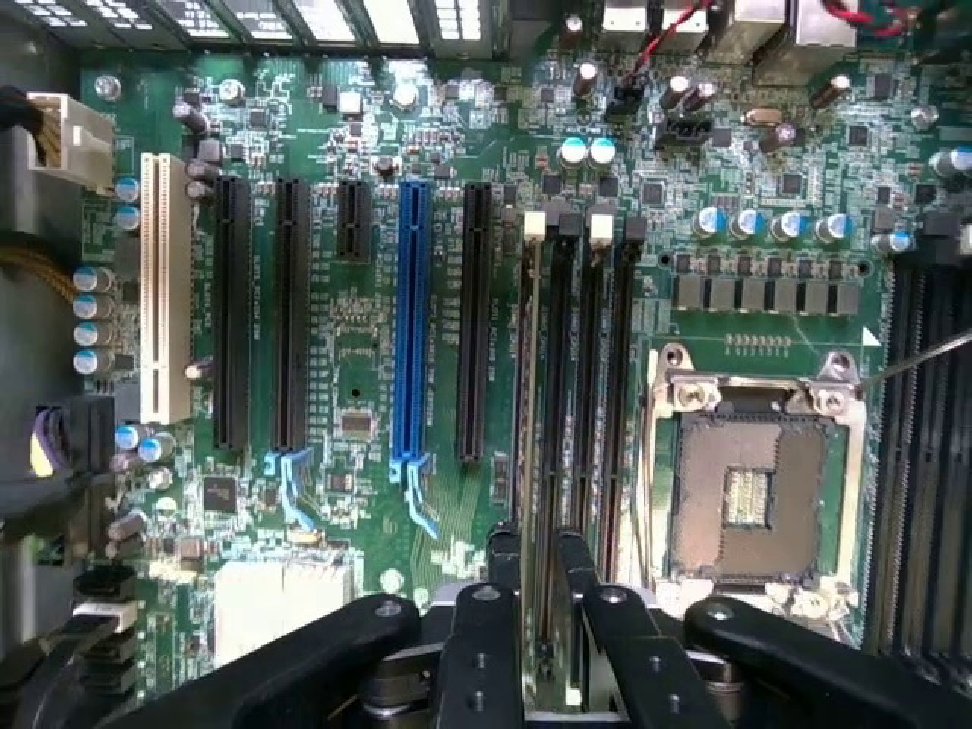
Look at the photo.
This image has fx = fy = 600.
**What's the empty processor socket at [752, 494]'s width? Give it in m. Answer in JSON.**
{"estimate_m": 0.048}

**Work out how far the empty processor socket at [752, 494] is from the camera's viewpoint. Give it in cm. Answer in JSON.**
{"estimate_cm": 20.2}

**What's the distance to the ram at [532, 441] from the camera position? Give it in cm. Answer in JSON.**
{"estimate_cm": 20.0}

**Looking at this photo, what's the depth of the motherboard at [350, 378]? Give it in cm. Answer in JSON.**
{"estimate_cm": 20.4}

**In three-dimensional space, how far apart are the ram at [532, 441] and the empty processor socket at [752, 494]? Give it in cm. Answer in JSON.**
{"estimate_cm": 7.7}

